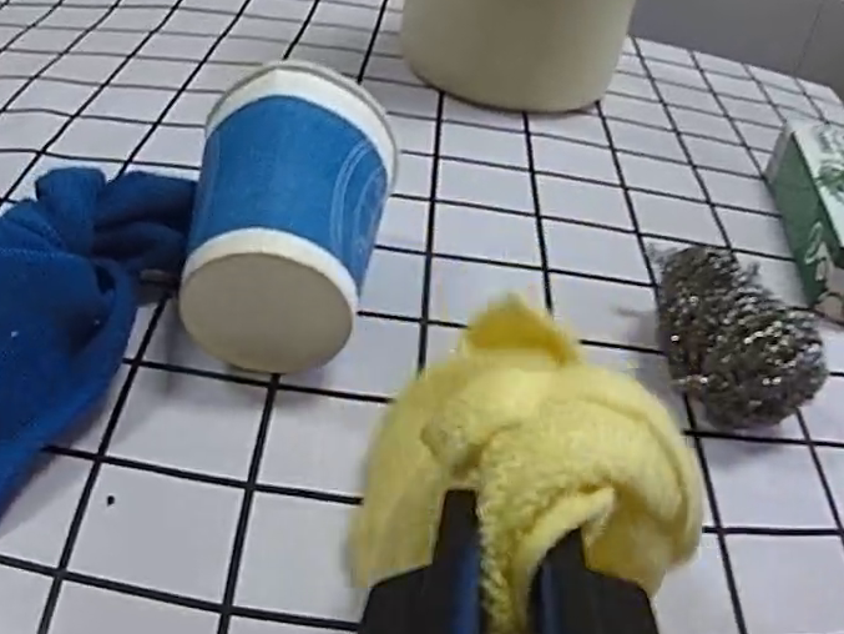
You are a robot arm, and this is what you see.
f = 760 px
Would choosing the steel wool scrubber be an error if the request was for whichever of the steel wool scrubber and the blue paper cup is further left in the image? -> yes
If we keep only the pixel columns to the right of the blue paper cup's center, is the steel wool scrubber's center kept? -> yes
